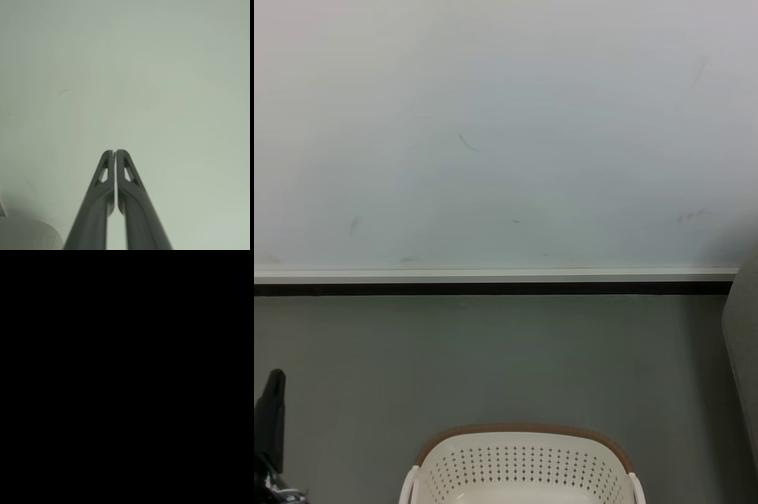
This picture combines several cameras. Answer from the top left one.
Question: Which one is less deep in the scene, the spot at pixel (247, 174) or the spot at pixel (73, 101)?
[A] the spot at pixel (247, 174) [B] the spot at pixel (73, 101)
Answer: B

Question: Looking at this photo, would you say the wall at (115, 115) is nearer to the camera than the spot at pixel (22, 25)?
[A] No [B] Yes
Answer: A

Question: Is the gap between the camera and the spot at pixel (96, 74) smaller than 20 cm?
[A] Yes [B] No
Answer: B

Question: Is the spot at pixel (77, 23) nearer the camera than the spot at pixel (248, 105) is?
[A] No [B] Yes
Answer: B

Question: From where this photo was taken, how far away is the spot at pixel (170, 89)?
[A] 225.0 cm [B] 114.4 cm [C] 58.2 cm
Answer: C

